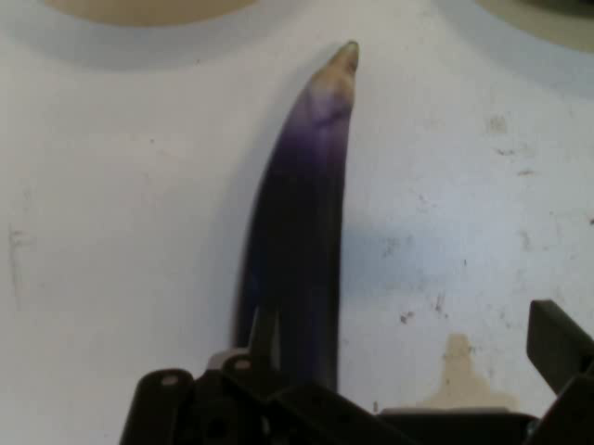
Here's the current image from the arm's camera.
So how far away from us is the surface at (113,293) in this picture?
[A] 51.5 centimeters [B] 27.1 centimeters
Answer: B
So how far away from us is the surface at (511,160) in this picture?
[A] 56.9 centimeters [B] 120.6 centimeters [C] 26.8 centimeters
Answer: C
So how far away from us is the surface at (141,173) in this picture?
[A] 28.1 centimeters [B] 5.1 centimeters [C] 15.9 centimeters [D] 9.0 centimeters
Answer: A
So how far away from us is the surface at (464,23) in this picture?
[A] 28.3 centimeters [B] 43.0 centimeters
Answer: A
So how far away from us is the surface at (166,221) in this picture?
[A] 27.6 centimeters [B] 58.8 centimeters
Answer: A
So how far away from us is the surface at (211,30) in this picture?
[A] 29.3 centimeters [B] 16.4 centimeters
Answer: A
